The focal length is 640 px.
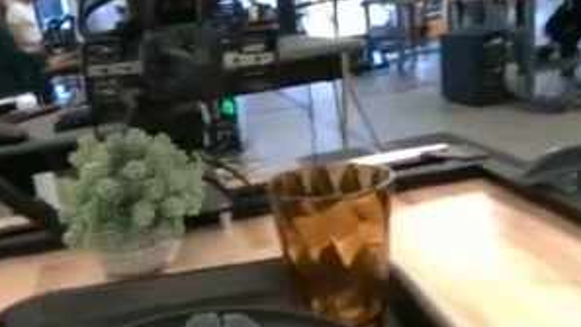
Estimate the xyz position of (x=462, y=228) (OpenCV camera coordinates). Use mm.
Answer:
(166, 66, 670)

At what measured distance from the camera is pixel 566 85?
475.8cm

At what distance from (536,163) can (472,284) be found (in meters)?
0.23

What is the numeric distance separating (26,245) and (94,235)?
202mm

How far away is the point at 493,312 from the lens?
498 millimetres

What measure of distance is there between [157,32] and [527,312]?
373mm

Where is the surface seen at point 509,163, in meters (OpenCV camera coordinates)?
(0.246, 0.003, 0.798)

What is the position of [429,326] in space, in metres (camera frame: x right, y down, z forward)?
(0.093, 0.112, 0.452)

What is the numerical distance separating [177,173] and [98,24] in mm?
161

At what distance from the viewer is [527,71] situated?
482.2 cm

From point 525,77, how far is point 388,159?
4237mm

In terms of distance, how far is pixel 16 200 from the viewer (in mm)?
710

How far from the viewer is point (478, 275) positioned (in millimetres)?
563

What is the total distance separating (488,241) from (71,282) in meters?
0.41

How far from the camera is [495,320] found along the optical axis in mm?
488

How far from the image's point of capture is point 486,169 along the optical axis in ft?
2.63

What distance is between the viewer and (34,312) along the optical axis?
0.53 metres

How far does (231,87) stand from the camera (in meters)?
0.62
